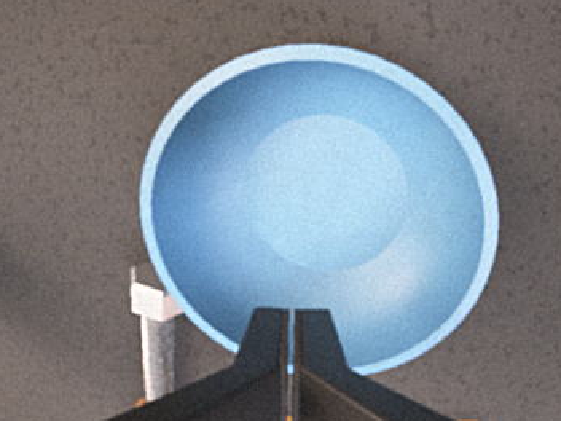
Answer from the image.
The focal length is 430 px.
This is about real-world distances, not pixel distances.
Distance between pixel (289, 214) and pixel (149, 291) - 2.6 inches
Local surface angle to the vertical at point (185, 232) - 23 degrees
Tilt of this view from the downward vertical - 26 degrees
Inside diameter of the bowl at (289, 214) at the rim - 4.1 inches
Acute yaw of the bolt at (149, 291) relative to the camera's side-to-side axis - 79 degrees
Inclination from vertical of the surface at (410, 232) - 57 degrees
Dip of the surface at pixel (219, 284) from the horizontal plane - 65 degrees
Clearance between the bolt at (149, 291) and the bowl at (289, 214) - 0.7 inches
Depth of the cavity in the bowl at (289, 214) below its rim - 1.4 inches
